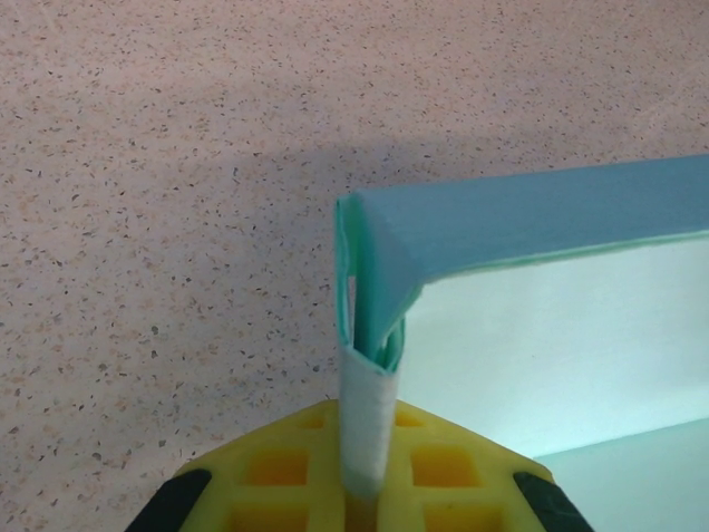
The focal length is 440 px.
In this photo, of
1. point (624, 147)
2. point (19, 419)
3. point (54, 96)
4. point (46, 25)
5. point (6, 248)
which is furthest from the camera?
point (624, 147)

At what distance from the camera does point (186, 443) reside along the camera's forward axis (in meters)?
0.188

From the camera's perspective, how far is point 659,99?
360 millimetres

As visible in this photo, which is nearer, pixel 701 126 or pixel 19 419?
pixel 19 419

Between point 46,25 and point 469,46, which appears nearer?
point 46,25

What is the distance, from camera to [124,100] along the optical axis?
10.60 inches

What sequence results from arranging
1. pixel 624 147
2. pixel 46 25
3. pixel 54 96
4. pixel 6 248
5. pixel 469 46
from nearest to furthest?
pixel 6 248 < pixel 54 96 < pixel 46 25 < pixel 624 147 < pixel 469 46

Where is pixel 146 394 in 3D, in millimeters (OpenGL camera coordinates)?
(-94, -58, -195)

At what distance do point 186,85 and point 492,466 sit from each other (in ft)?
0.970

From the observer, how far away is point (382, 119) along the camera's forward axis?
0.975ft

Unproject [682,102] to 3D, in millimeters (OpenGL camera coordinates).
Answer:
(278, 139, -363)

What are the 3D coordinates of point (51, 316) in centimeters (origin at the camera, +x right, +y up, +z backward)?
(-14.3, -2.4, -20.3)

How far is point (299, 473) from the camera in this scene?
71 millimetres

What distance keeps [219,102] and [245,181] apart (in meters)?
0.067

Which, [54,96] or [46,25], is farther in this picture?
[46,25]

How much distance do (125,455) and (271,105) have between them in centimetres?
21.8

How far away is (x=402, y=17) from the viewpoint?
355 millimetres

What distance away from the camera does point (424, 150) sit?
0.291 meters

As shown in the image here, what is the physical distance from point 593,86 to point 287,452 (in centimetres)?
39.4

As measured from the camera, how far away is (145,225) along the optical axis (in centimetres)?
23.3

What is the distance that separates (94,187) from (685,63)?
493 mm

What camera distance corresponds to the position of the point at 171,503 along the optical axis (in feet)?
0.181

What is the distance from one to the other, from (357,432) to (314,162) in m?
0.227
